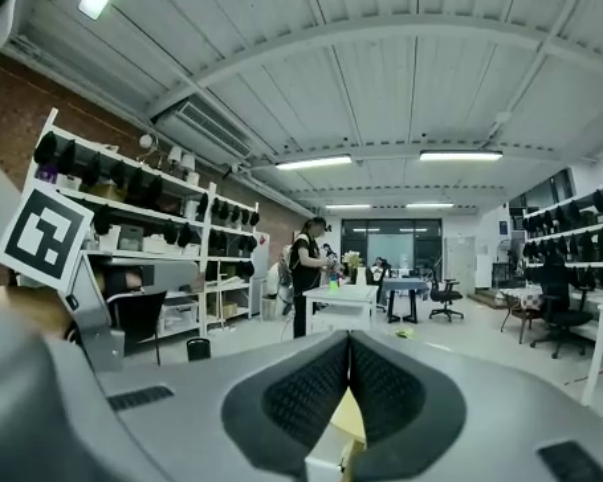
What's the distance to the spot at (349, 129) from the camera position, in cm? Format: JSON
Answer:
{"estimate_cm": 253.9}
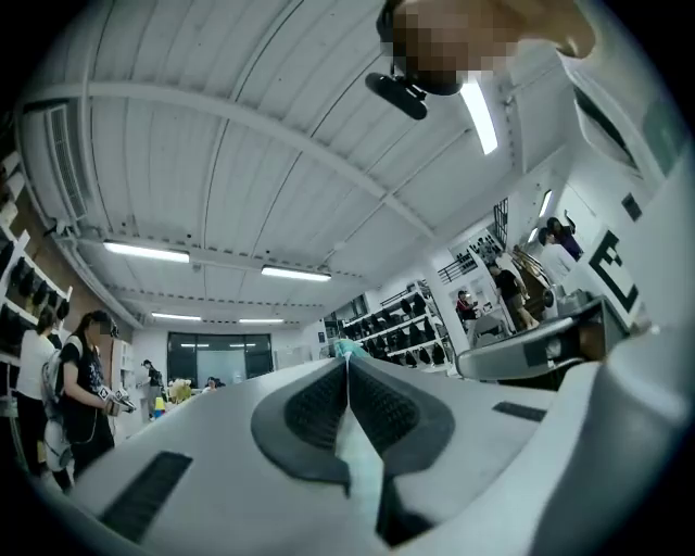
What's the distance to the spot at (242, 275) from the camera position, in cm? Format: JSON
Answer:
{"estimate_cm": 281.4}
